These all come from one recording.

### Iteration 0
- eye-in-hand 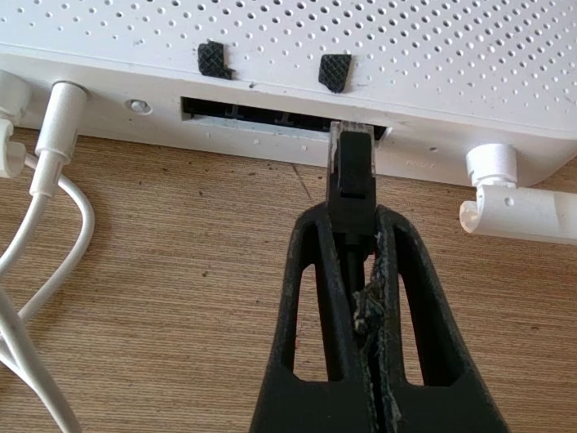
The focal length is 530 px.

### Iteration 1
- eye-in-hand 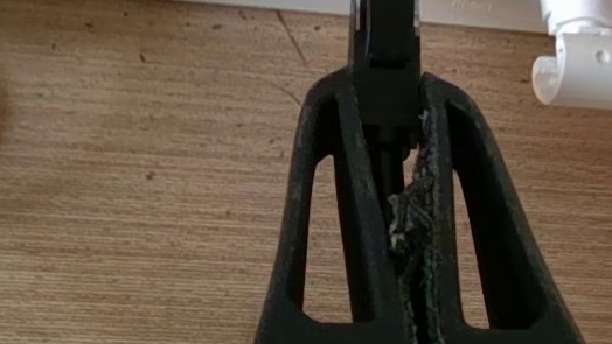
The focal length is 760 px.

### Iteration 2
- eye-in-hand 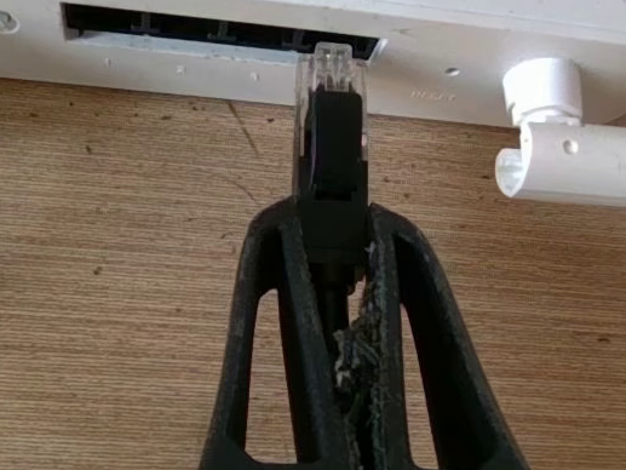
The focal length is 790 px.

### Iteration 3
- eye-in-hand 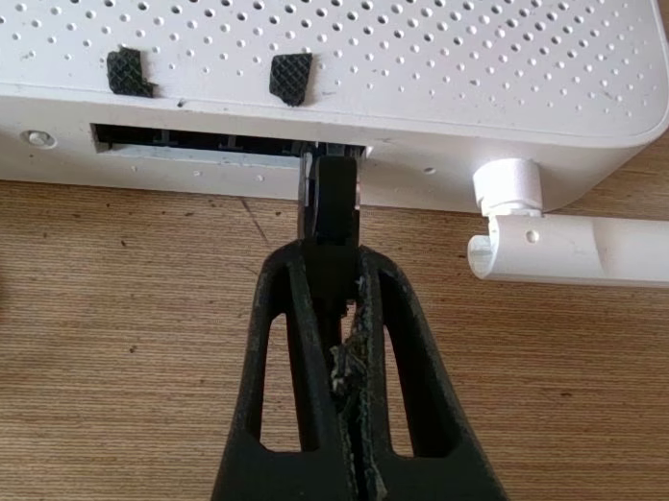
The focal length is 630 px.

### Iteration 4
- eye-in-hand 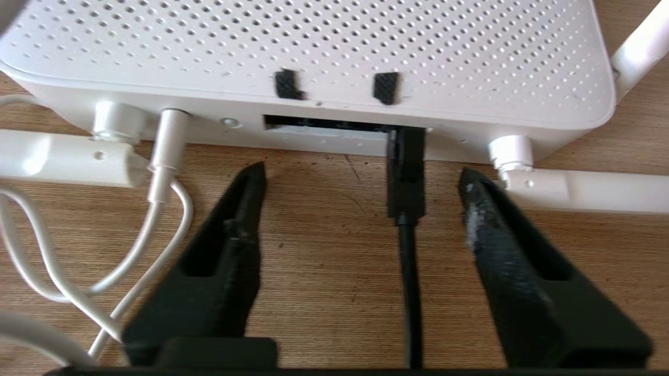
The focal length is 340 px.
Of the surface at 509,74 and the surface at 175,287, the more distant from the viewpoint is the surface at 509,74.
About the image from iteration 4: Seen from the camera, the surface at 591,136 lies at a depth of 16.9 centimetres.
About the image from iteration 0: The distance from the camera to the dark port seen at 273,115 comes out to 16.0 centimetres.
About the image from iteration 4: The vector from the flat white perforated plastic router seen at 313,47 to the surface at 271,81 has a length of 1.9 centimetres.
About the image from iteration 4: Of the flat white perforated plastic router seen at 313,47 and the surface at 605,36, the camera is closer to the flat white perforated plastic router seen at 313,47.
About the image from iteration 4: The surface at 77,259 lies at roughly 12.3 centimetres from the camera.
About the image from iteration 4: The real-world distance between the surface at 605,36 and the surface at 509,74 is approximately 12.1 centimetres.
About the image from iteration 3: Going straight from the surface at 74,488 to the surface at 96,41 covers 9.3 centimetres.
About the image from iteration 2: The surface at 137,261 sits 15.5 centimetres from the camera.
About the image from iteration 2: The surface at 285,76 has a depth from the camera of 16.4 centimetres.
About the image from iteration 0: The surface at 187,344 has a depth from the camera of 15.0 centimetres.
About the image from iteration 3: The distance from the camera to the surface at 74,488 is 12.5 centimetres.
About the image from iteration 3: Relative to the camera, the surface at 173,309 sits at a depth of 14.5 centimetres.
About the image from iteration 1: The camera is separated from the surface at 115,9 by 16.8 centimetres.
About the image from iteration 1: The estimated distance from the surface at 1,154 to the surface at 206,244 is 4.5 centimetres.
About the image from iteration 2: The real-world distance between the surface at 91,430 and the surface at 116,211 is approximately 4.4 centimetres.
